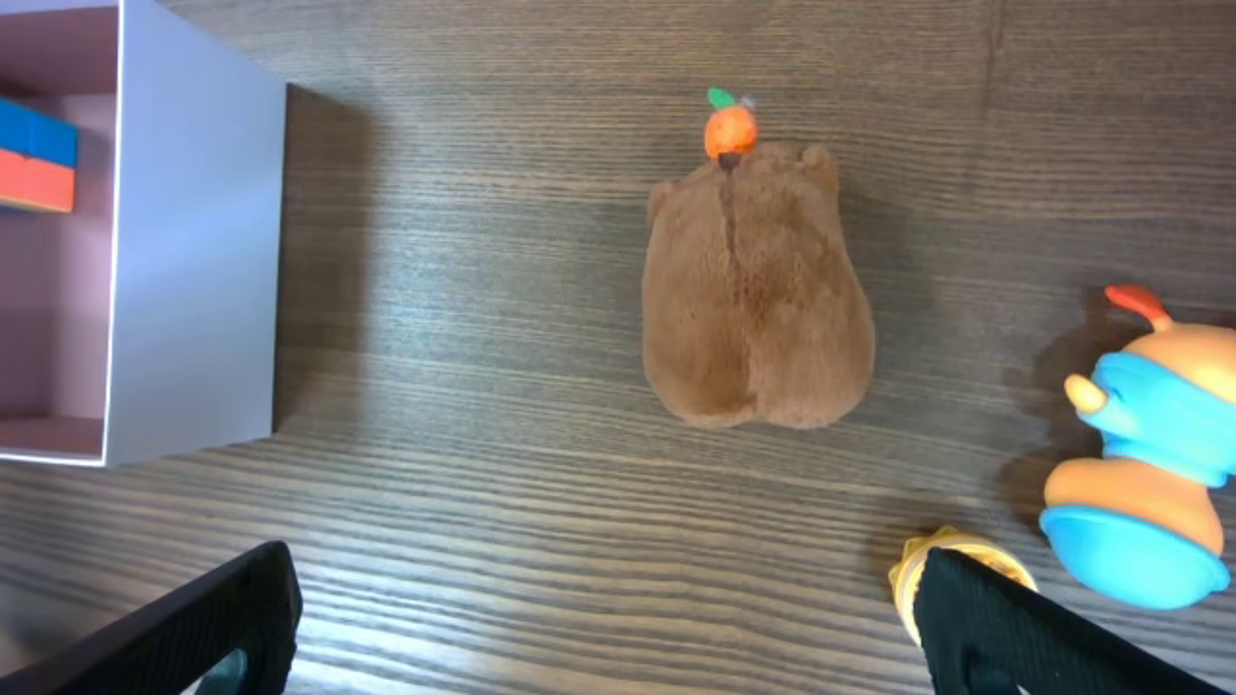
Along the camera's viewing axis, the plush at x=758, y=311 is twenty centimetres out.
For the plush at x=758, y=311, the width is seven centimetres.
